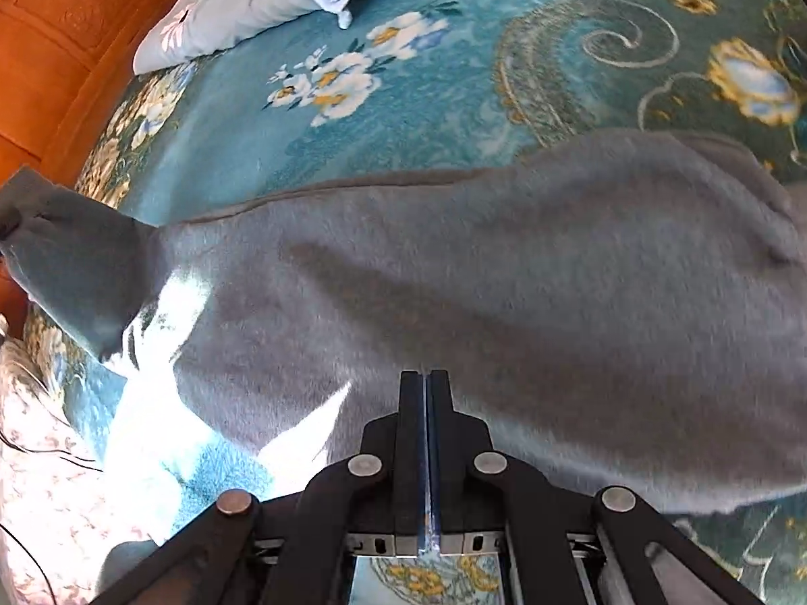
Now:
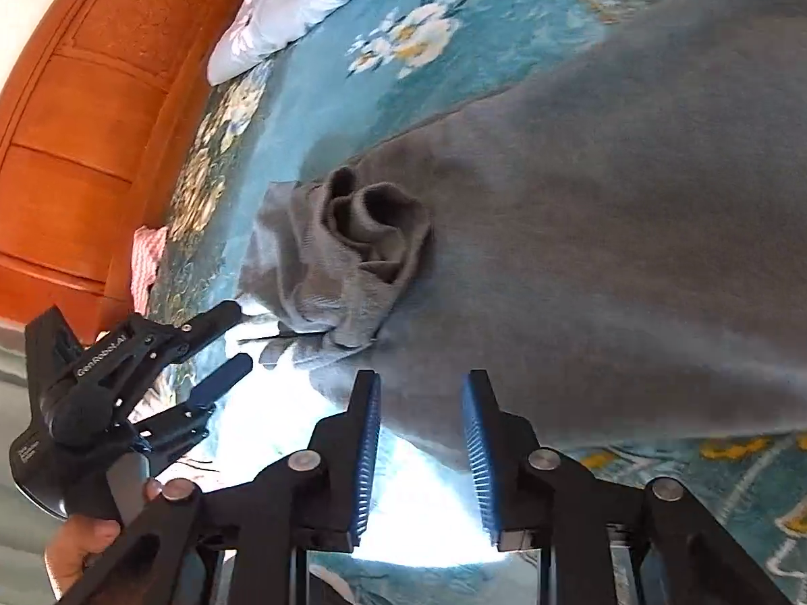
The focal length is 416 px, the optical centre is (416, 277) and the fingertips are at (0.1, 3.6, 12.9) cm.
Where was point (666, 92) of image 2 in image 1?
[543, 229]
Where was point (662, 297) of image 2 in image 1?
[502, 397]
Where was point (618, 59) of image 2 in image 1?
[508, 189]
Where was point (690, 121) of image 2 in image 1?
[558, 257]
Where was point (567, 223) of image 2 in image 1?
[435, 321]
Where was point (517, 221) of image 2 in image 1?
[392, 309]
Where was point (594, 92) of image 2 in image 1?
[481, 212]
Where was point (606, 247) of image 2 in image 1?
[464, 348]
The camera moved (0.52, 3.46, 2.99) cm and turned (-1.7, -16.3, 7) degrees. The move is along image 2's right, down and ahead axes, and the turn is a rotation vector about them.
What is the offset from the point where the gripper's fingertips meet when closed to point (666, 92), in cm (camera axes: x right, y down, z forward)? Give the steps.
Same point in image 1: (543, 229)
Lens distortion: too large to triangulate
Estimated depth ≈ 12.8 cm
Right of the camera ≈ 9.7 cm
Down from the camera ≈ -7.1 cm
From the fingertips = (right, down, depth) − fingertips = (9.7, -7.1, 12.8) − (0.1, 3.6, 12.9) = (9.6, -10.7, -0.1) cm
Between the fingers? no
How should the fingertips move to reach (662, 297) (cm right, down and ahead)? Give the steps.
Same point in image 1: (502, 397)
Lens distortion: large, but it has little effect on this depth
Without the rotation = (502, 397) rotated by (1.7, 16.3, -7) degrees = (651, 376)
Disparity in y = 376 − 297 = 79 px
Pixels from centre = 376 − 277 = 99 px
Depth = (focal length × move down − pixels from centre × move ahead) ÷ disparity = (416 × 3.46 − 99 × 2.99) ÷ 79 = (1439.36 − 296.01) ÷ 79 = 1143.35 ÷ 79 = 14.5 cm
Right of the camera ≈ 9.9 cm
Down from the camera ≈ 0.8 cm
From the fingertips = (right, down, depth) − fingertips = (9.9, 0.8, 14.5) − (0.1, 3.6, 12.9) = (9.8, -2.8, 1.6) cm
Between the fingers? no
